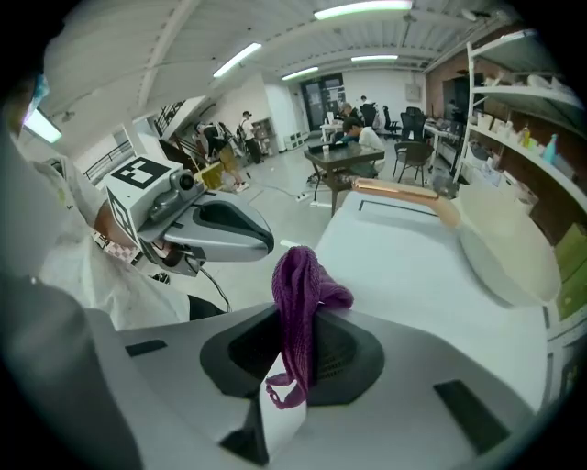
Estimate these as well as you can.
Operator: Tell me the distance from the viewpoint to point x=282, y=148.
Robot: 460 centimetres
Operator: Work out how far the purple cloth at pixel x=298, y=285 is from the camera's viewpoint.
Robot: 9 centimetres
Operator: distance from camera to point x=399, y=158?
Robot: 155 centimetres
Operator: distance camera point x=270, y=108
Robot: 356 centimetres
Operator: What's the distance to point x=265, y=117 from the camera position?
Robot: 383 centimetres
Operator: Work out how far point x=265, y=202 is from the camera's viewpoint.
Robot: 224 centimetres
Operator: How far away from the viewer does point x=301, y=117 sit?
Robot: 463 centimetres
Operator: Estimate the true distance between point x=270, y=108 and the purple cloth at pixel x=298, y=285.
Robot: 550 centimetres
